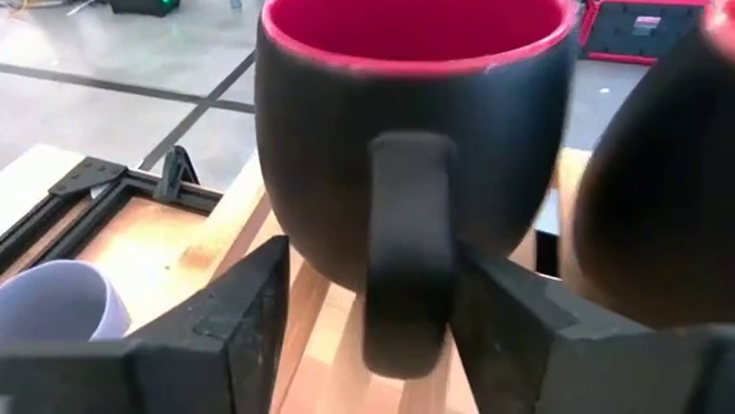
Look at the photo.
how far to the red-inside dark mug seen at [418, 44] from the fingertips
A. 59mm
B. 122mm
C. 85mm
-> C
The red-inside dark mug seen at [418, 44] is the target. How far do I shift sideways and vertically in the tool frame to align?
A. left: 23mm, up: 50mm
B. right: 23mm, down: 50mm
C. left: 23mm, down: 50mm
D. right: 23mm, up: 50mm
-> D
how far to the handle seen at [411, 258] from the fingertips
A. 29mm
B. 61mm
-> A
